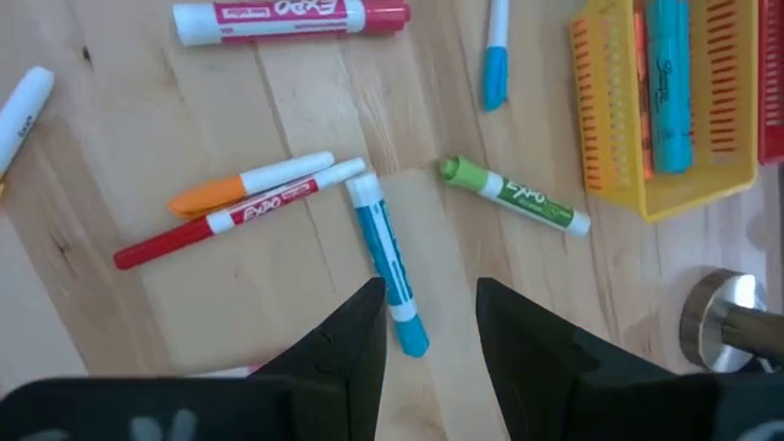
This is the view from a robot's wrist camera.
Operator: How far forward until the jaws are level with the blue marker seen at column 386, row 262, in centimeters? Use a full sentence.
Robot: Along the tool axis, the blue marker seen at column 386, row 262 sits beyond the tool tip by 11.7 cm.
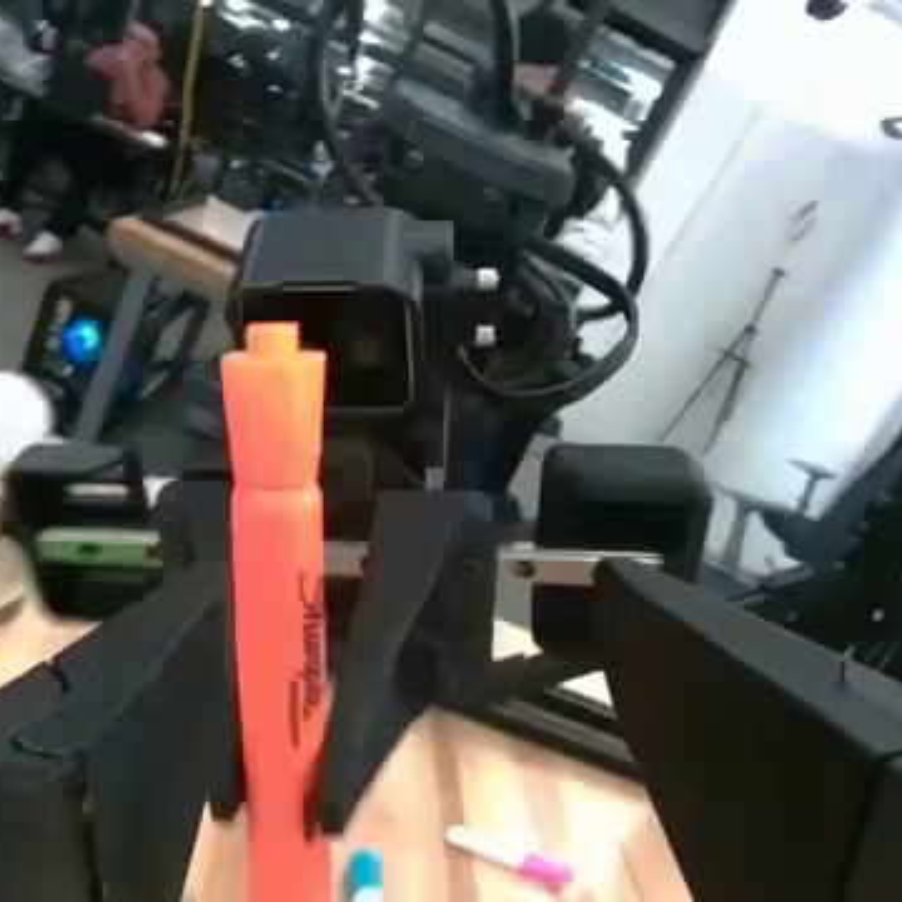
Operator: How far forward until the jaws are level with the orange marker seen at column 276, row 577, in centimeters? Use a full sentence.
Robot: Along the tool axis, the orange marker seen at column 276, row 577 sits beyond the tool tip by 3.2 cm.
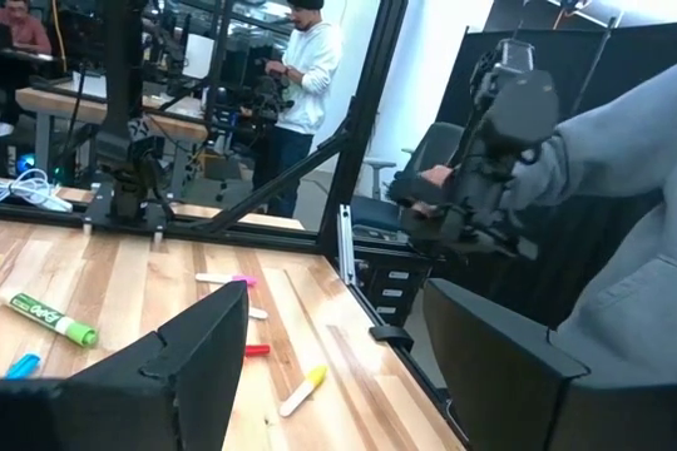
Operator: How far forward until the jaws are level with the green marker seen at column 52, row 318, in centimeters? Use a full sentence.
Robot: Along the tool axis, the green marker seen at column 52, row 318 sits beyond the tool tip by 25.8 cm.
